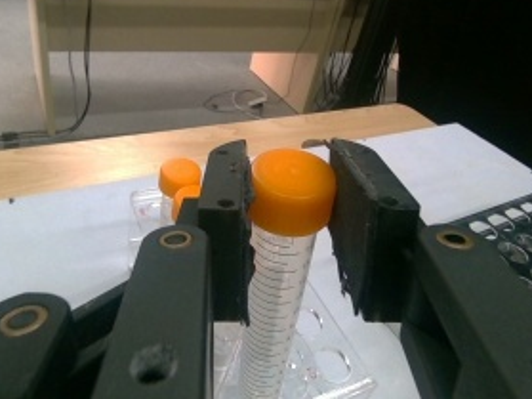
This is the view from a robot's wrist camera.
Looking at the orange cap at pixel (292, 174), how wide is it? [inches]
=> ~0.7 inches
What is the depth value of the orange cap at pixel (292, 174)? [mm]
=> ~100 millimetres
